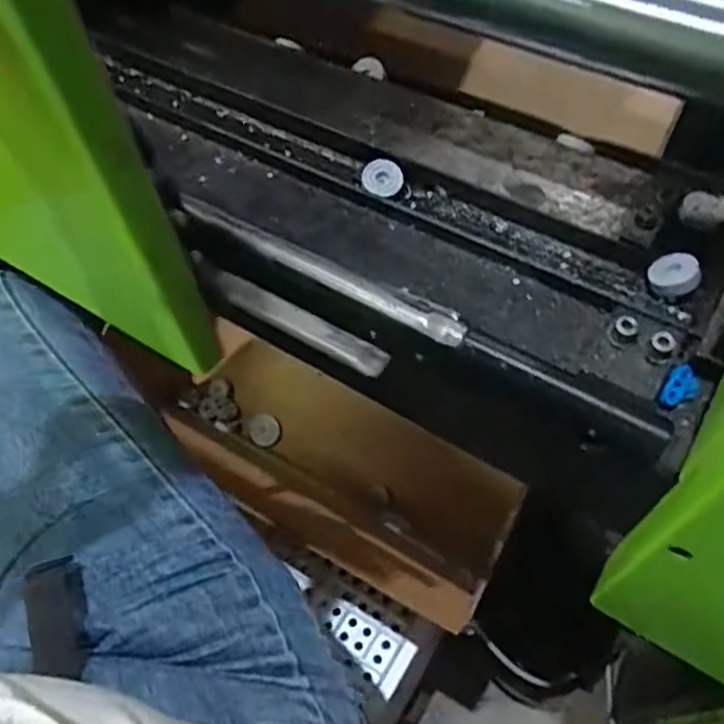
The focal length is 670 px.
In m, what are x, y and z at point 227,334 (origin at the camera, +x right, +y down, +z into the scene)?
(-0.179, -0.037, 0.893)

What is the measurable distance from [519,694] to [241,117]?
0.926 meters

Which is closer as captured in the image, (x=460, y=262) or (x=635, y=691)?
(x=460, y=262)

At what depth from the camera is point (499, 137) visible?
48.4 cm

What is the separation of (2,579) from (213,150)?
33.6 cm

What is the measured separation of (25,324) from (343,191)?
0.235 m

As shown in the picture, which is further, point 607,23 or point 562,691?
point 562,691

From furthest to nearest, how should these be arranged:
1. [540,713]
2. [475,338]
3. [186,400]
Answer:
[540,713], [186,400], [475,338]

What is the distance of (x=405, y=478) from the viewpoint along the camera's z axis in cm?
103.7

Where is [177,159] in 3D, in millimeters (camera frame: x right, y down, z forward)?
(-145, -160, 528)

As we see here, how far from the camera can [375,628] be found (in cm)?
79.9

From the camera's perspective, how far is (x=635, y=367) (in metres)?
0.372

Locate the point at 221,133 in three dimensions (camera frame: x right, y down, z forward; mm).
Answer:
(-110, -180, 526)

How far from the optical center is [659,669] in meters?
0.929

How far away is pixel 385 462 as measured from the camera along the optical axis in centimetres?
101.8

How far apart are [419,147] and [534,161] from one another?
85mm

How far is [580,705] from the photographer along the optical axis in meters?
1.011

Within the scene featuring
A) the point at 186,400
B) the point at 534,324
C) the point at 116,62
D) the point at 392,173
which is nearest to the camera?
the point at 534,324

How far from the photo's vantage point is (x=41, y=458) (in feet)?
1.305

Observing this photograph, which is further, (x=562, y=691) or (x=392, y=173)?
(x=562, y=691)

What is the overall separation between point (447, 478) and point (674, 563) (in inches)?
31.53

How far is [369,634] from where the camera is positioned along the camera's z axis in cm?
79.5

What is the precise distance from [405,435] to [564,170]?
1.909ft
